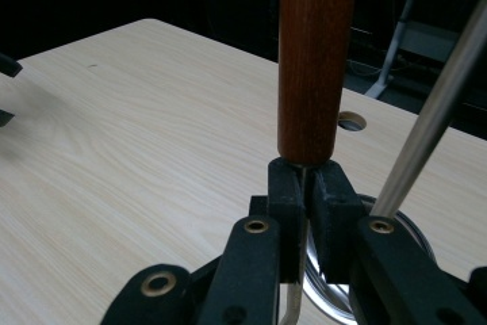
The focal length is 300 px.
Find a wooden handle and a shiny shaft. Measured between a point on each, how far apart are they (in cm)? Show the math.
Wooden handle: at (314, 19), depth ~ 7.0 cm
Shiny shaft: at (475, 42), depth ~ 13.9 cm
Gap across the image ~ 8.9 cm
Depth gap = 13.9 - 7.0 = 6.9 cm
Distance = sqrt(gap across the image**2 + depth gap**2) = sqrt(8.9**2 + 6.9**2) = 11.3 cm
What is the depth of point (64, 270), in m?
0.266
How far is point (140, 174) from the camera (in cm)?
35.2
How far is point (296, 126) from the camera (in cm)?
8.6
